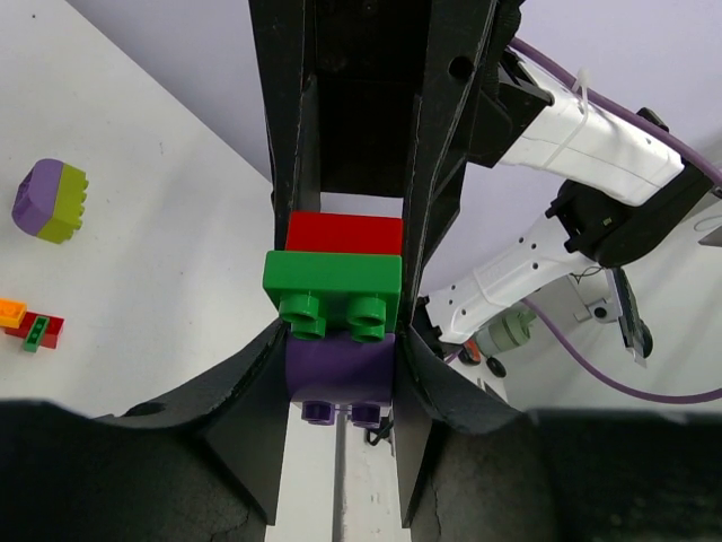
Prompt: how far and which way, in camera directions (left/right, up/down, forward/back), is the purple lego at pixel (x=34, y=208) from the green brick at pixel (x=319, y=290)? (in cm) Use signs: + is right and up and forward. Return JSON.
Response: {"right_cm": -24.7, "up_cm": 5.5, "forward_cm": 24.4}

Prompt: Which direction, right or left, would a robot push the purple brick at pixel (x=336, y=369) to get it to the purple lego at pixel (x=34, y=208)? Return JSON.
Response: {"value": "left"}

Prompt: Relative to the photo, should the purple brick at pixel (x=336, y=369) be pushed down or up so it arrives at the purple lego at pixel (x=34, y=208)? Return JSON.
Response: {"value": "up"}

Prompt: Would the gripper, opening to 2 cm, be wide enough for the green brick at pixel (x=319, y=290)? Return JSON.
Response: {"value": false}

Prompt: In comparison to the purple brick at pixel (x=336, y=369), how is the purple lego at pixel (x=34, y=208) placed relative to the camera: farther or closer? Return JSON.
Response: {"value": "farther"}

